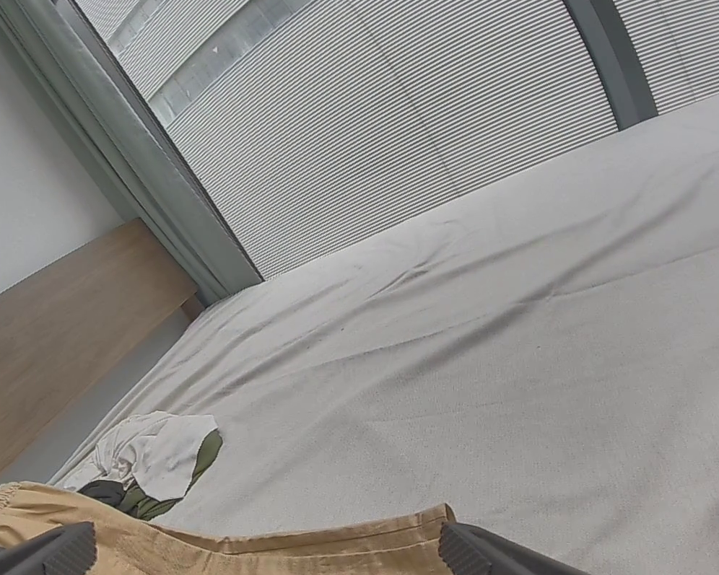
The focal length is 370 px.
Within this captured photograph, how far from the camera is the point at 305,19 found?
3.418ft

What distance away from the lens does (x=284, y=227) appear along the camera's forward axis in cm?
134.9

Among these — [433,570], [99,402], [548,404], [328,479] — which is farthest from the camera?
[99,402]

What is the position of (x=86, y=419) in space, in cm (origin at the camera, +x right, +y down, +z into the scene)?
(-79.4, 37.9, 85.6)

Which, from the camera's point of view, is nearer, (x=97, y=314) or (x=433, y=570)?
(x=433, y=570)

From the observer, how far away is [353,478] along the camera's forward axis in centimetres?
33.4

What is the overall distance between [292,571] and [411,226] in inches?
35.25

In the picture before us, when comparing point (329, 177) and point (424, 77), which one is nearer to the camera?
point (424, 77)

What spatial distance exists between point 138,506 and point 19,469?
0.611 metres

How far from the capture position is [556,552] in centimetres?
19.6

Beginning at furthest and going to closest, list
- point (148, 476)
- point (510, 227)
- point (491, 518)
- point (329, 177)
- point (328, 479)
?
1. point (329, 177)
2. point (510, 227)
3. point (148, 476)
4. point (328, 479)
5. point (491, 518)

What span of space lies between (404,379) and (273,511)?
211 mm

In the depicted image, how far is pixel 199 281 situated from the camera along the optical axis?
138.4cm

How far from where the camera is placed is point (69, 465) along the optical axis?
641mm

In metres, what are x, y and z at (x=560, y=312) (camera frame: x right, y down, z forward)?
(0.227, 0.022, 0.411)

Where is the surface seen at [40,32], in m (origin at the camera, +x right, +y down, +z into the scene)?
(-1.109, -1.036, 0.944)

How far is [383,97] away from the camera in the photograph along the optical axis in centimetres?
111.0

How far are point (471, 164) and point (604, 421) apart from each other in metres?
0.998

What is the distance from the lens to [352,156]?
1200mm

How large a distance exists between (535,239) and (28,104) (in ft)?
5.827

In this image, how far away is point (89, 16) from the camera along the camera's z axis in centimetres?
110.9

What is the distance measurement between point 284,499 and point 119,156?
1.345 m

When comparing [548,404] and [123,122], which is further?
[123,122]
